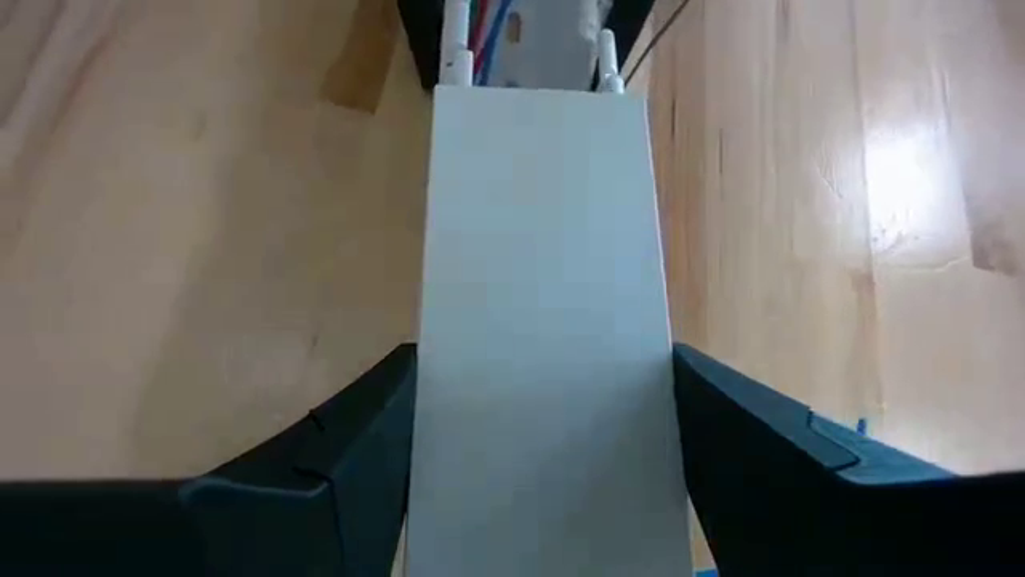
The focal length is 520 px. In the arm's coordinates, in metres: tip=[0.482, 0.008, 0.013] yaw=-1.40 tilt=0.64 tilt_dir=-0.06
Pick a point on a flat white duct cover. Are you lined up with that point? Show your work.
Flat white duct cover: at (543, 305)
Where the gripper would land, going straight down: (562, 372)
Error right in the image ≈ -0.008 m
Error up in the image ≈ 0.011 m
Image right, in the arm's axes = (cos(yaw), sin(yaw)) = (cos(-1.40), sin(-1.40)) = (0.170, -0.985)
Image up, in the arm's axes = (-sin(yaw), cos(yaw)) = (0.985, 0.170)
Move = error right × image right + error up × image up = -0.008 × (0.170, -0.985) + 0.011 × (0.985, 0.170) = (0.009, 0.010) m
New position = tip + move = (0.482, 0.008) + (0.009, 0.010) = (0.491, 0.018) m
Distance to move = √(0.009² + 0.010²) = 0.013 m
Lined up (within 0.02 m)? 0.013 < 0.02, so yes
